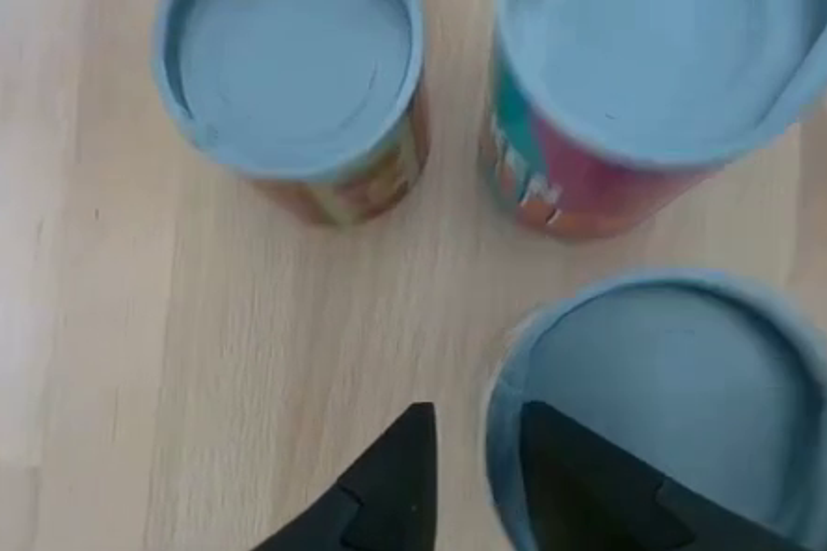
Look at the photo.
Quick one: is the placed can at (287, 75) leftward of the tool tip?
yes
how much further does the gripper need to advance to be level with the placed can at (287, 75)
about 0.061 meters
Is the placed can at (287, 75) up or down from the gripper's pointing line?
up
